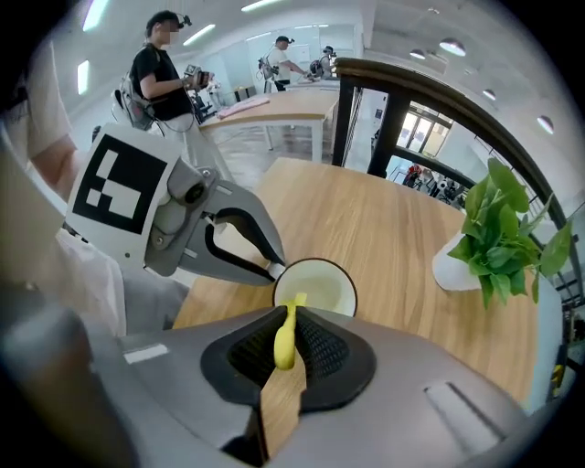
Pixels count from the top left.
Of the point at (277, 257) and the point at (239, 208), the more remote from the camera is the point at (277, 257).
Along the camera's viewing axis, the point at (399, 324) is 16.4 cm out.
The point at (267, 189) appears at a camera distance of 32.7 cm.
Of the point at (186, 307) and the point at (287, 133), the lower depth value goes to the point at (186, 307).
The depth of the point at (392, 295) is 18.7 cm.
